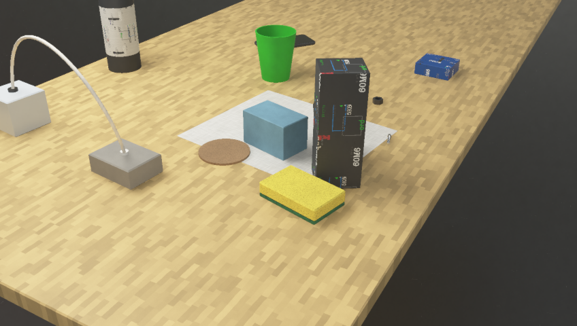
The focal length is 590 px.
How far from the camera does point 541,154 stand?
251.2 centimetres

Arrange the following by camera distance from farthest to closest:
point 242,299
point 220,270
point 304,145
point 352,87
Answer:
1. point 304,145
2. point 352,87
3. point 220,270
4. point 242,299

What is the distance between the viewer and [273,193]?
0.897 meters

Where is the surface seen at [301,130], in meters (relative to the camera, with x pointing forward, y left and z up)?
(1.026, -0.023, 0.057)

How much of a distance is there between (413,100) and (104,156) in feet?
2.127

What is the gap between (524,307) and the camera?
1718 millimetres

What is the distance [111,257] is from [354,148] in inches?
15.33

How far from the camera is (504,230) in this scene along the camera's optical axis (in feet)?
6.692

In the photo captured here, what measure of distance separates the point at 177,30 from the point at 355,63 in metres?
0.893

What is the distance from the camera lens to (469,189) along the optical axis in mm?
2267

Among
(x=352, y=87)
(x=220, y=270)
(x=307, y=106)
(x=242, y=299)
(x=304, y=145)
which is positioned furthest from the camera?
(x=307, y=106)

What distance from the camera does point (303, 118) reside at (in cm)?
101.9

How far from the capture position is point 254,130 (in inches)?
41.05

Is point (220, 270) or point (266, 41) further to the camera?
point (266, 41)

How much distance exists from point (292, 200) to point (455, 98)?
562mm

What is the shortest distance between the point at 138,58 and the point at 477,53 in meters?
0.843

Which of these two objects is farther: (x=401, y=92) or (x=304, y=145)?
(x=401, y=92)

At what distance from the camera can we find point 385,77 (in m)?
1.359

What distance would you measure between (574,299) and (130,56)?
1.431 metres

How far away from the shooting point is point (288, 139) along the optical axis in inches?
39.67

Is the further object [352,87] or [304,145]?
[304,145]

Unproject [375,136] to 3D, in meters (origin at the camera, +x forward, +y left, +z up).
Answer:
(1.103, -0.162, 0.049)

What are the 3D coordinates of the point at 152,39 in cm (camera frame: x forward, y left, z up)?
(157.0, 36.1, 32.9)
